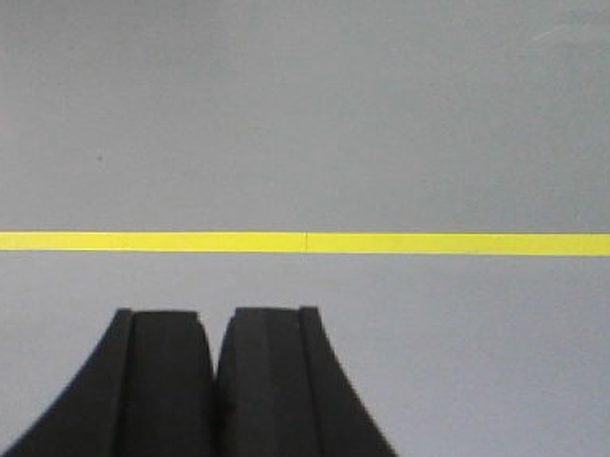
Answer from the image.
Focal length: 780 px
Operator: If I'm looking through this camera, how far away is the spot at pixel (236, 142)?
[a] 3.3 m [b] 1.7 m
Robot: b
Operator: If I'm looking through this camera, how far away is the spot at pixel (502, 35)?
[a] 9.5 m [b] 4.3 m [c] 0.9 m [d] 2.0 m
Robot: d
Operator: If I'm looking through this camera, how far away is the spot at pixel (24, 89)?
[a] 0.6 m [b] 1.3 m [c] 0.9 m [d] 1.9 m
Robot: d
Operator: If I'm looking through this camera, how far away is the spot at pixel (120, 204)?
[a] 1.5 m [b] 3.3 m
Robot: a
